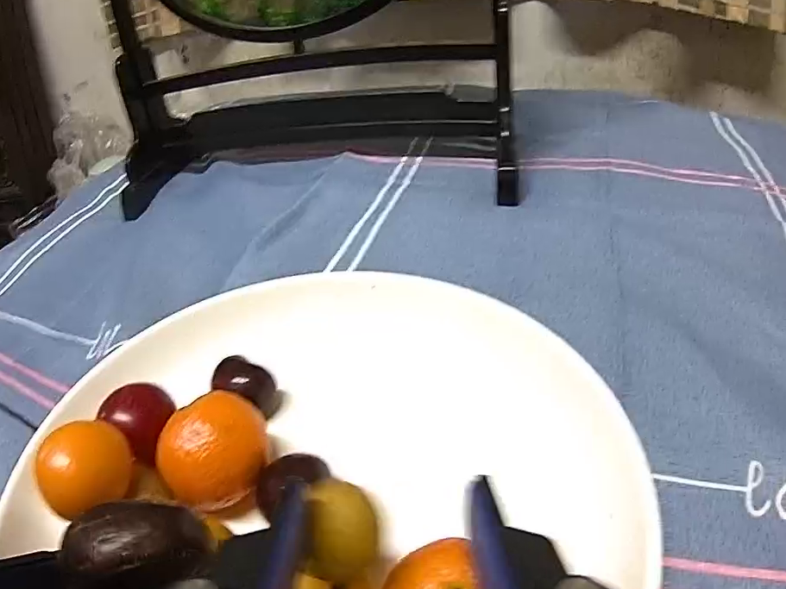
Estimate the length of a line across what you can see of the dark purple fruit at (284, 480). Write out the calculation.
Physical size ≈ 2.7 cm
Endpoints: (256, 501), (317, 457)
Size in pixels = sqrt((317 - 256)^2 + (501 - 457)^2) = 75 px
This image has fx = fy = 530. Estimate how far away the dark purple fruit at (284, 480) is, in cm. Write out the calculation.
Distance from the camera = focal length * physical size / size in pixels = 530 * 2.7 / 75 = 19.1 cm
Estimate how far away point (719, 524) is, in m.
0.171
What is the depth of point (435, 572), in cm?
14.0
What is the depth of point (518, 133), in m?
0.459
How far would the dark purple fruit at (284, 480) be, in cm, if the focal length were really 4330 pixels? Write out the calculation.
Distance from the camera = focal length * physical size / size in pixels = 4330 * 2.7 / 75 = 155.9 cm
